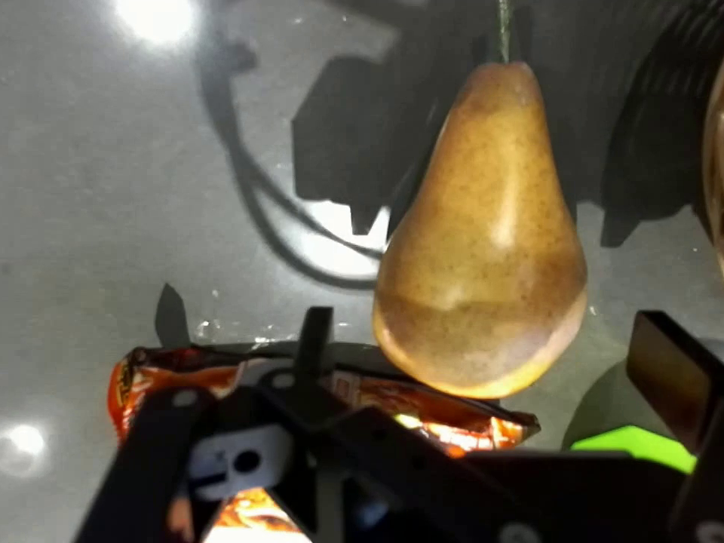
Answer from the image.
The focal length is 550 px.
How far off is the brown-yellow pear at (484, 226) from pixel (150, 38), in centimetres? Write numbers in words. Fourteen centimetres
Depth reading at the brown-yellow pear at (484, 226), in centimetres? Write numbers in words. Sixteen centimetres
I want to know how far pixel (517, 523) is from the camera. (Unit: centimetres) Write numbers in words. Seven centimetres
Find which of pixel (715, 196) and pixel (58, 165) lies farther from the camera. Pixel (58, 165)
please estimate depth for pixel (265, 320)
(Unit: centimetres) Write numbers in words. Twenty-four centimetres
Please compare pixel (150, 38) and pixel (514, 464) and say which is nearer to the camera. Pixel (514, 464)
